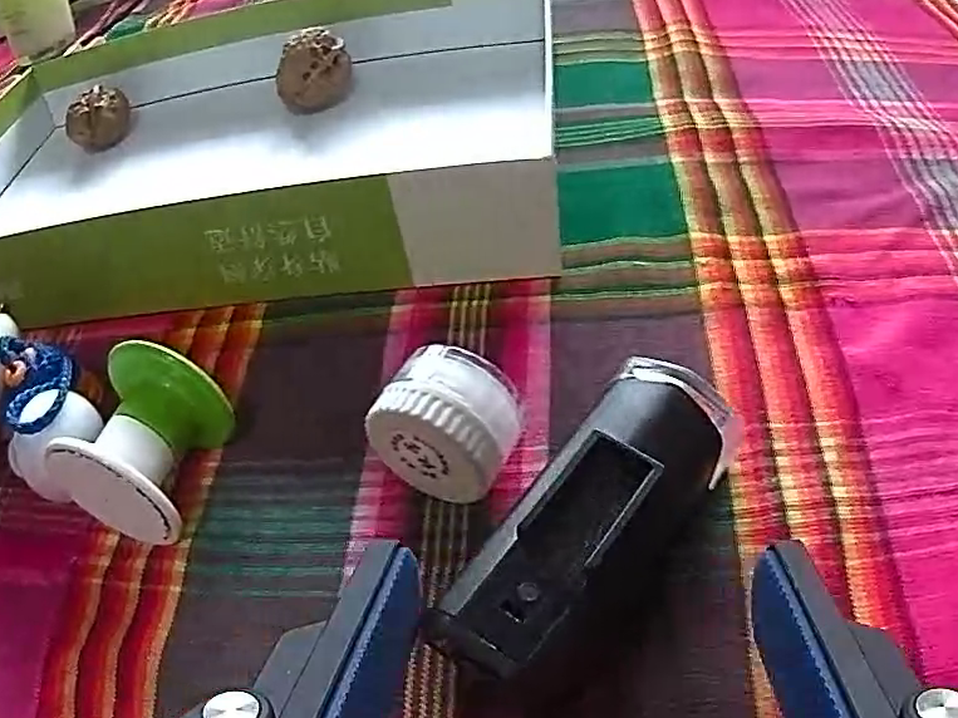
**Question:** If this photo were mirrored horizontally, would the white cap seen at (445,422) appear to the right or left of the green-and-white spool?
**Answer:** left

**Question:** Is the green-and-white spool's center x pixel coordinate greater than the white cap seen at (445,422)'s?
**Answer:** no

